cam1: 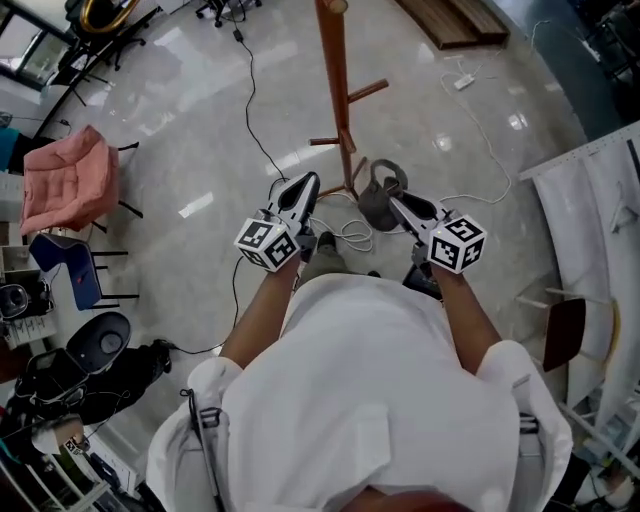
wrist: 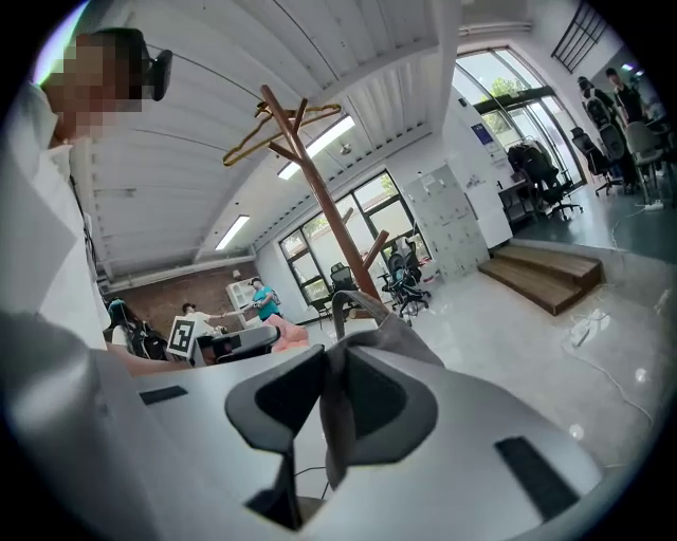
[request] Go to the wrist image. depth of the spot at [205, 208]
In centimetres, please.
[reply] 216
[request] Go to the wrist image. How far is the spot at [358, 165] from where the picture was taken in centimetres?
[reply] 311
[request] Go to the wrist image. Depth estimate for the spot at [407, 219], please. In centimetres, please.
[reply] 336
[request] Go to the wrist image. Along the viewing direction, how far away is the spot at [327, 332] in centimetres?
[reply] 311
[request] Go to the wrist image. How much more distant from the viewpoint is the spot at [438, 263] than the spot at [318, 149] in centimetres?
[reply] 75
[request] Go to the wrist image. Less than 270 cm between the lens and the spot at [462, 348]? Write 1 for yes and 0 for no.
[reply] 1
